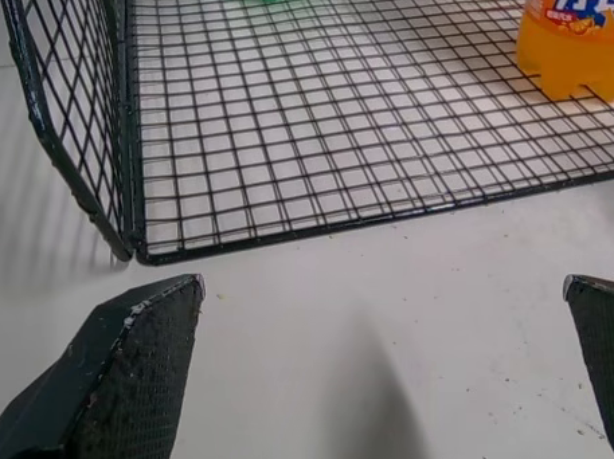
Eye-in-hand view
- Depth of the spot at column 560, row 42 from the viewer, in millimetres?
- 229 millimetres
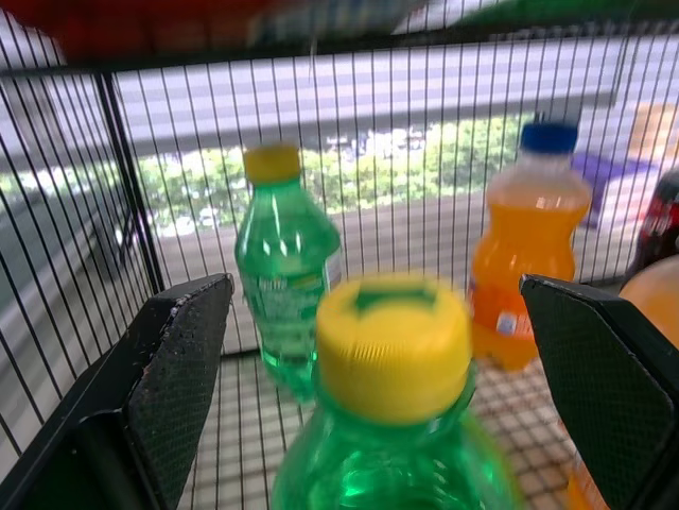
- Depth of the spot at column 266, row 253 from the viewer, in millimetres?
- 239 millimetres
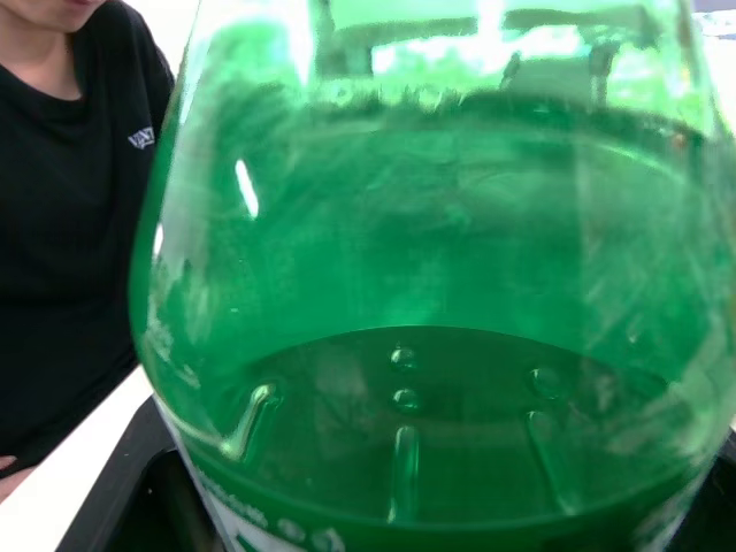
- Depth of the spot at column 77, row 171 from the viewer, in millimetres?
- 584 millimetres
